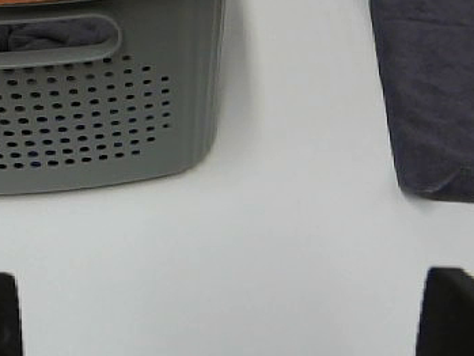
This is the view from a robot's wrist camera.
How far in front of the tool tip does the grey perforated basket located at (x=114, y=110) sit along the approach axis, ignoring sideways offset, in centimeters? 26.9 cm
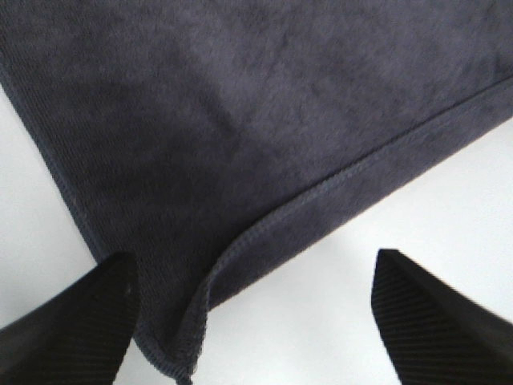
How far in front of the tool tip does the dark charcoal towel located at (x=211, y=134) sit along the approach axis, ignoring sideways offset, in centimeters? 8.2 cm
